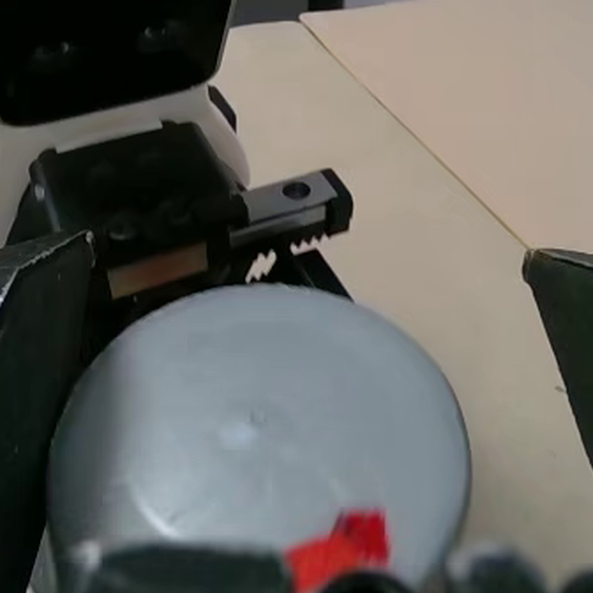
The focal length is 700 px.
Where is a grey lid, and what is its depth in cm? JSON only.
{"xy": [255, 412], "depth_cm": 8.0}
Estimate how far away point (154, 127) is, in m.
0.140
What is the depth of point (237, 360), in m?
0.085
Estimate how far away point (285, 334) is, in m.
0.088
